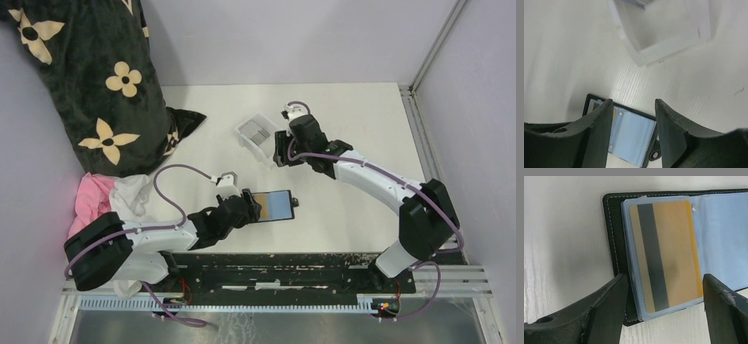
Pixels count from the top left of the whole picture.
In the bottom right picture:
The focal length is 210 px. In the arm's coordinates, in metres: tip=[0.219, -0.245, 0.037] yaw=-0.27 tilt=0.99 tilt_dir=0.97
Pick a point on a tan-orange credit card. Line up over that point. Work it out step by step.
Tan-orange credit card: pixel (668, 256)
Where the gripper would land: (654, 276)
Gap right in the image ~ 0.013 m
Gap up in the image ~ 0.016 m
Image right, in the arm's axes = (cos(yaw), sin(yaw)) = (cos(-0.27), sin(-0.27)) = (0.964, -0.267)
Image up, in the arm's axes = (-sin(yaw), cos(yaw)) = (0.267, 0.964)
Move = gap right * image right + gap up * image up = 0.013 * (0.964, -0.267) + 0.016 * (0.267, 0.964) = (0.017, 0.012) m
Goal = tip + move = (0.219, -0.245) + (0.017, 0.012) = (0.236, -0.233) m
Length of the move = sqrt(0.017**2 + 0.012**2) = 0.021 m
Lined up already (within 0.02 m)? 0.021 >= 0.02, so no
